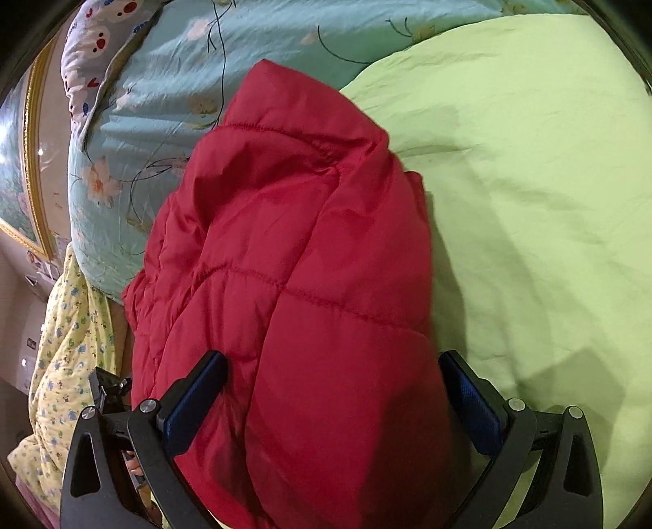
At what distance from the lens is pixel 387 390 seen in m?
0.08

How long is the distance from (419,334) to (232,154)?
12.7 centimetres

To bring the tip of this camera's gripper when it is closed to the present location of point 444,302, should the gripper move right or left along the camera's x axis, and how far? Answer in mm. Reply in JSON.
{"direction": "right", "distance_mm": 54}

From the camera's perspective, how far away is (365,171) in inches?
4.09

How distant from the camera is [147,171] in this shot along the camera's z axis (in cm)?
27.0

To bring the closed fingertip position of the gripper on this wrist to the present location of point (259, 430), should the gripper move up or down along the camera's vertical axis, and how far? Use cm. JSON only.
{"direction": "down", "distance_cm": 2.7}

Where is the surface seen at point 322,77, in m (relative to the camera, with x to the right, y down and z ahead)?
(-0.008, -0.208, 0.197)

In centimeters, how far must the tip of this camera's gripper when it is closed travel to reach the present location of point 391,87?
21.3

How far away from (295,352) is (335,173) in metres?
0.08

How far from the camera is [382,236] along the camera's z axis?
9.5 cm

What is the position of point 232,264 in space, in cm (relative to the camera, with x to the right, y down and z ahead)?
(-4.7, -0.7, 11.3)

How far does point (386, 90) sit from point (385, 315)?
199 mm

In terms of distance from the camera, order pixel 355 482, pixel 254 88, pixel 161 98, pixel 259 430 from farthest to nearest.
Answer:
1. pixel 161 98
2. pixel 254 88
3. pixel 259 430
4. pixel 355 482

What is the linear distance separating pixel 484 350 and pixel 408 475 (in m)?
0.06

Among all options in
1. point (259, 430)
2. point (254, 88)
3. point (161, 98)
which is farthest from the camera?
point (161, 98)

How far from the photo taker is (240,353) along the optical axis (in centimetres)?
10.2

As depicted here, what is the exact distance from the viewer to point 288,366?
0.09m

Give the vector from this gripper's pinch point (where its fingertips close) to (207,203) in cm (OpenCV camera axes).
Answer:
(-7.4, -8.1, 0.1)

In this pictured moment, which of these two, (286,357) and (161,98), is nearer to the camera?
(286,357)

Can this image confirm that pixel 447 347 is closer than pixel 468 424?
No

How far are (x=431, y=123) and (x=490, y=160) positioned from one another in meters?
0.06

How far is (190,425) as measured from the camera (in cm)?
7.1

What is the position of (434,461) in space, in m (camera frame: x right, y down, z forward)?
(0.040, 0.070, 0.072)

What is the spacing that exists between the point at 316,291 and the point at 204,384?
0.196 feet

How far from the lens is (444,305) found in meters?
0.11

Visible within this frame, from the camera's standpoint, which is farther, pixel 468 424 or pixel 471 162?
pixel 471 162

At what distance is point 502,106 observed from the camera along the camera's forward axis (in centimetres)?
10.0
